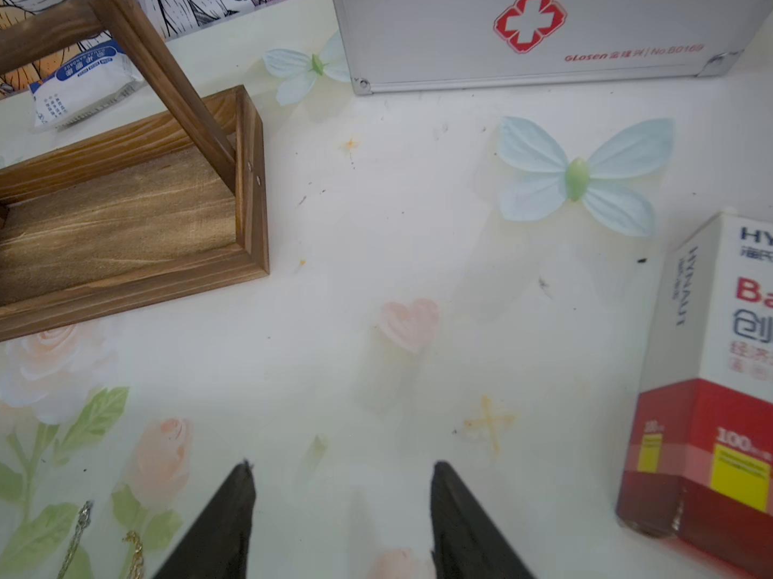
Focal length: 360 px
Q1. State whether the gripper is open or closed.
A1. It is open.

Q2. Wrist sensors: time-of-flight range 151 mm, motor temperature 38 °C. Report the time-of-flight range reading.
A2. The time-of-flight range reading is 151 mm.

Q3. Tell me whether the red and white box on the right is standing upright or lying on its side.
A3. The red and white box is standing upright.

Q4. How far forward until the jaws are level with the silver first-aid case located at <531, 7>?
A4. 8.3 in

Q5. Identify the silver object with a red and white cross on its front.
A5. It is a first-aid case.

